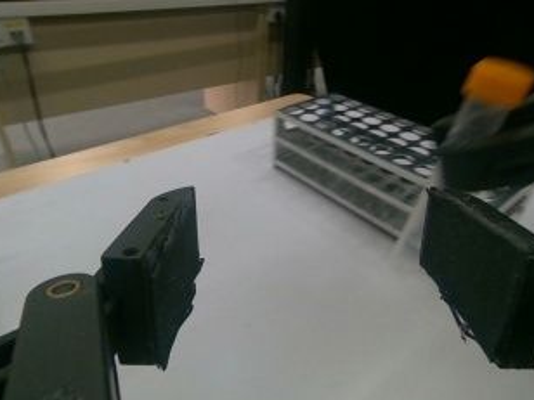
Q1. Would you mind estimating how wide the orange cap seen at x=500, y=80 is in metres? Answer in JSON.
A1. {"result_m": 0.022}

